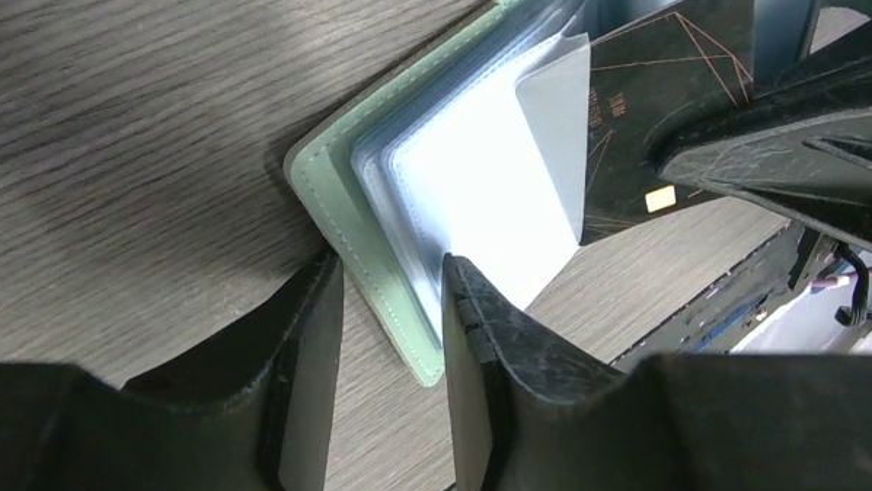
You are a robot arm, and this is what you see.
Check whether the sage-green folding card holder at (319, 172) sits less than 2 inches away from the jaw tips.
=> yes
